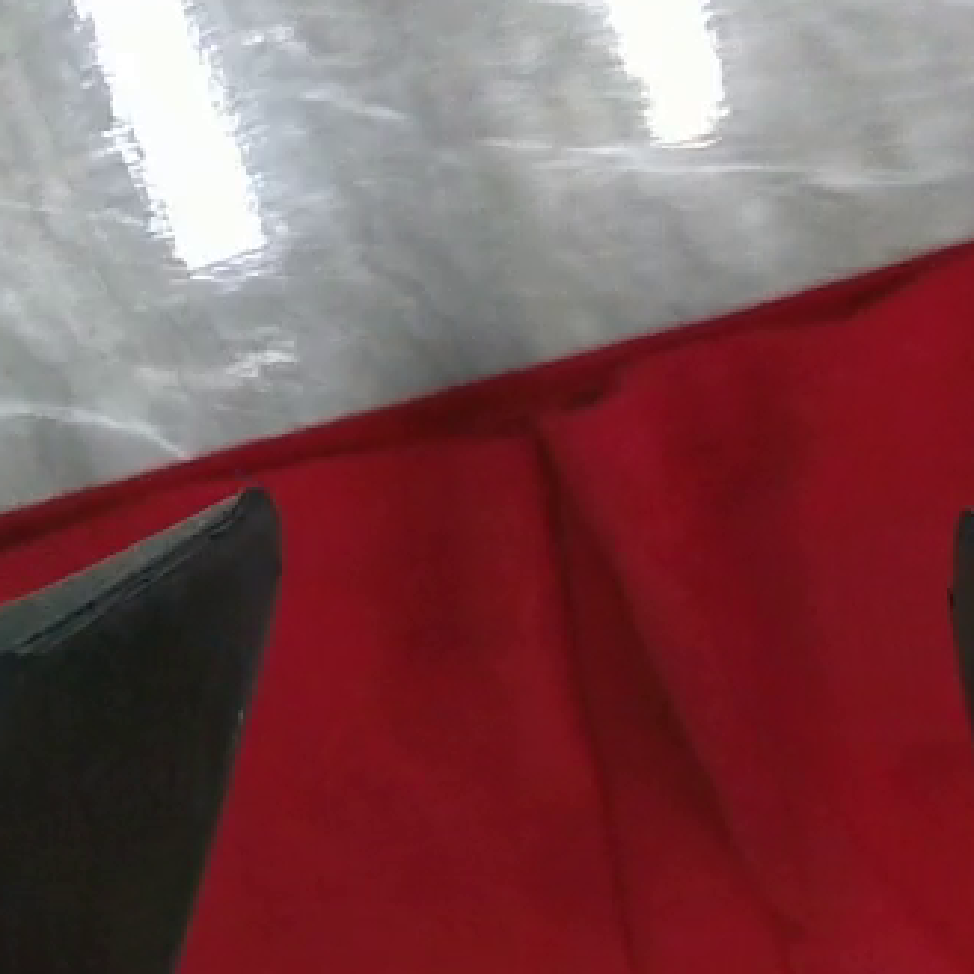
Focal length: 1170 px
**How far is the fingertip position from the red cloth seen at 607,809? Measure in millimeters. No need to be exact.**
111 mm.

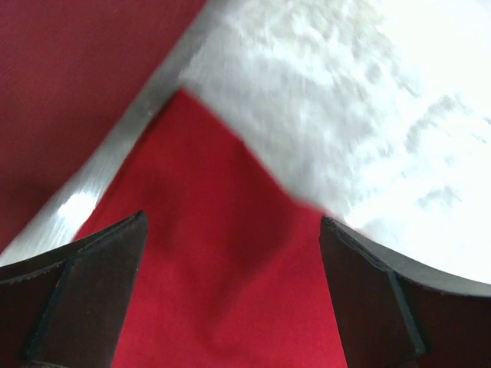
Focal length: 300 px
**How far is the fingertip position from the red cloth seen at 231,294? Measure in millimeters. No need to be exact.**
67 mm.

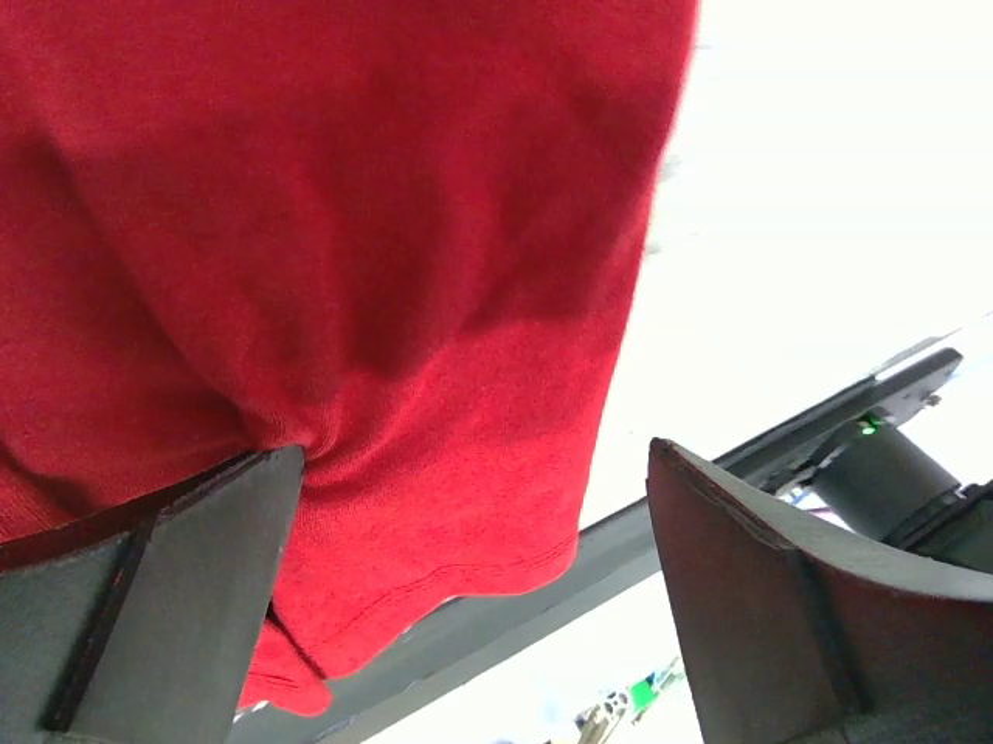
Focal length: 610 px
**How far is the fingertip position from the red cloth seen at 335,228? Measure in millimeters. No need to be exact.**
61 mm.

